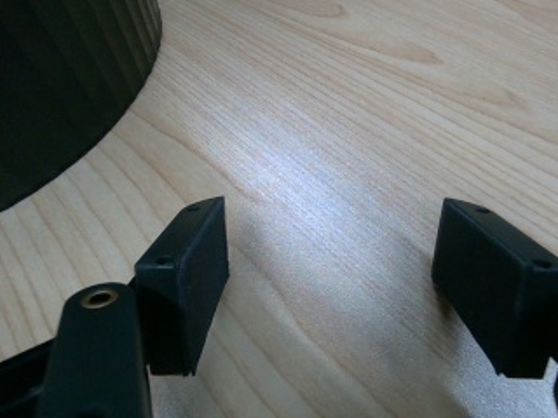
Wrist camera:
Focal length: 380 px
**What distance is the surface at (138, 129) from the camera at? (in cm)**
14.6

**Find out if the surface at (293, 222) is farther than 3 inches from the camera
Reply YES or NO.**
YES

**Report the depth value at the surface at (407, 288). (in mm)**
105

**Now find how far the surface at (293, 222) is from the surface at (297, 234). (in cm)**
0.4

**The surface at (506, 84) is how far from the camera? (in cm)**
14.1

